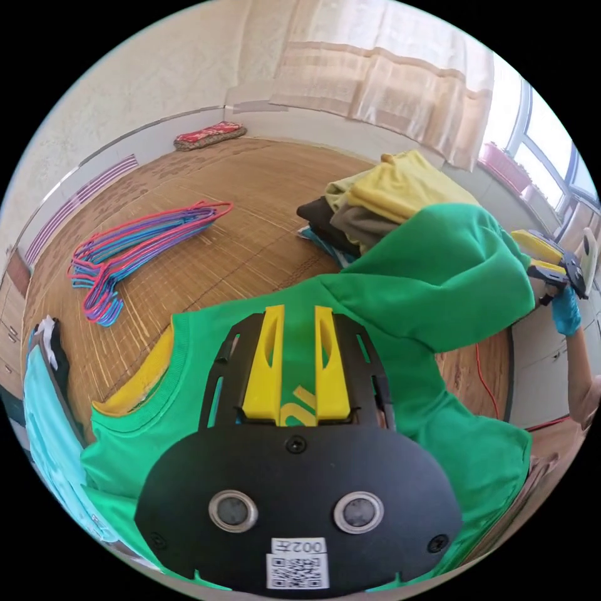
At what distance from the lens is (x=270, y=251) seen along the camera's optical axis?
1.051 feet

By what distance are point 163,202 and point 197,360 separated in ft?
1.909

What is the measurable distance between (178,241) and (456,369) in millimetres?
1329

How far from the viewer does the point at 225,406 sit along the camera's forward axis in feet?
0.198

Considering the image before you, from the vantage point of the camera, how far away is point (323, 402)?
6.4 cm

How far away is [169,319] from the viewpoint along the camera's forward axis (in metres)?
0.225

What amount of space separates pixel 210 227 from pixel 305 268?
249 millimetres

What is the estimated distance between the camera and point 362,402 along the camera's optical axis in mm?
63

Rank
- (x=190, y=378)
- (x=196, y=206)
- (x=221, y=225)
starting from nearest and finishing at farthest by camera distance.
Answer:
(x=190, y=378), (x=196, y=206), (x=221, y=225)

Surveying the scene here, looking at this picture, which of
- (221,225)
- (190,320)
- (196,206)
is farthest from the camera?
(221,225)

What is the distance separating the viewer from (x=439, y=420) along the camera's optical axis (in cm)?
15.8

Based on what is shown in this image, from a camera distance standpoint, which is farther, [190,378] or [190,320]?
[190,320]

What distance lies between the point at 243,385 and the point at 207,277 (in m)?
0.261

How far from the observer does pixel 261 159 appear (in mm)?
646

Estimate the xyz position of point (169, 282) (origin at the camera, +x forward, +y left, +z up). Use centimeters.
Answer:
(26.0, 23.9, 4.3)

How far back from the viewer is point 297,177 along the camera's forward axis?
0.538 metres

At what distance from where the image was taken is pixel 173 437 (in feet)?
0.454

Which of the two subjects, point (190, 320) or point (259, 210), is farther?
point (259, 210)

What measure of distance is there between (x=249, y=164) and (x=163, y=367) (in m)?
0.811

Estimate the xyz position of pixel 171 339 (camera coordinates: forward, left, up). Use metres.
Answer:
(0.199, 0.180, -0.045)

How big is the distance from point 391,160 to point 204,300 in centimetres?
35.6

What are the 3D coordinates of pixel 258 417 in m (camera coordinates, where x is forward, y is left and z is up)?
(0.060, 0.018, -0.044)

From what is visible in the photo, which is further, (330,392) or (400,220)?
(400,220)
